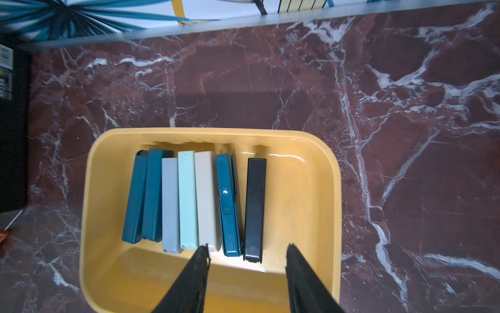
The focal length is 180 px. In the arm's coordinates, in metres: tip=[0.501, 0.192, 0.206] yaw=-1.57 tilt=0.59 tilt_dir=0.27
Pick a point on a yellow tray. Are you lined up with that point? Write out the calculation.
Yellow tray: at (129, 274)
Where the gripper would land: (267, 201)
Gap right in the image ≈ -0.238 m
Gap up in the image ≈ -0.123 m
Image right, in the arm's axes = (cos(yaw), sin(yaw)) = (cos(-1.57), sin(-1.57)) = (0.001, -1.000)
Image up, in the arm's axes = (-sin(yaw), cos(yaw)) = (1.000, 0.001)
Move = gap right · image right + gap up · image up = -0.238 · (0.001, -1.000) + (-0.123) · (1.000, 0.001) = (-0.123, 0.238) m
Goal = tip + move = (0.501, 0.192) + (-0.123, 0.238) = (0.378, 0.430) m
Distance to move = √((-0.123)² + 0.238²) = 0.268 m
Lined up (within 0.02 m)? 0.268 ≥ 0.02, so no
